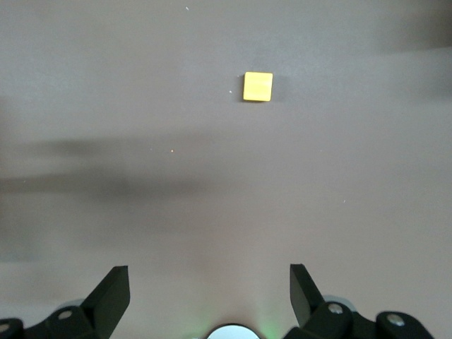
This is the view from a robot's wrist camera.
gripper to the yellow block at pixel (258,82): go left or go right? The yellow block at pixel (258,82)? right.
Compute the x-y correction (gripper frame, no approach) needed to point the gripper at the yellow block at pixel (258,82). It's 70 mm right and 181 mm up.
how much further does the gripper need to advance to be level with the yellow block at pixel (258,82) 362 mm forward.
